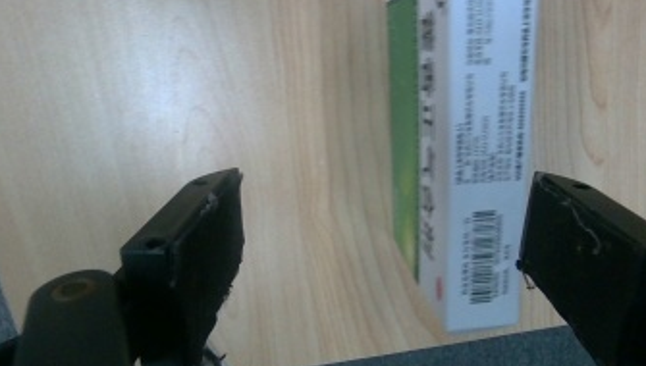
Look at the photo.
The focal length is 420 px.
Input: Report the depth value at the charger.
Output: I can't spot any charger.
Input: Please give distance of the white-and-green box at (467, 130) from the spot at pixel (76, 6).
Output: It's about 0.192m.
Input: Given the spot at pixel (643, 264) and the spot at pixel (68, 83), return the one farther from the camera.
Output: The spot at pixel (68, 83).
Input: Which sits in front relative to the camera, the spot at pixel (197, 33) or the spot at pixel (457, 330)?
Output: The spot at pixel (457, 330) sits closer.
